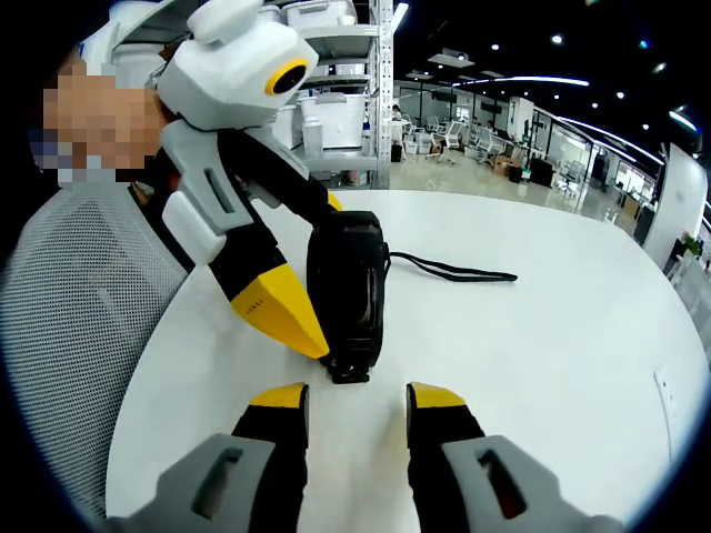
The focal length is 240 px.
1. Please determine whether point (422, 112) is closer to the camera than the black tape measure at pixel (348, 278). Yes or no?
No.
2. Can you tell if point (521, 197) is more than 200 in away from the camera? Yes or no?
No.
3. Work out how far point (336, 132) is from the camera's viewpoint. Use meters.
The camera is 0.899 m from point (336, 132).
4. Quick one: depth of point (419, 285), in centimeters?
Point (419, 285) sits about 21.7 cm away.
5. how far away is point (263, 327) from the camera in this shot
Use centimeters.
The camera is 9.2 cm from point (263, 327).
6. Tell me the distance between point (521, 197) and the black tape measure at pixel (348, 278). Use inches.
Somewhere around 144.0 in.
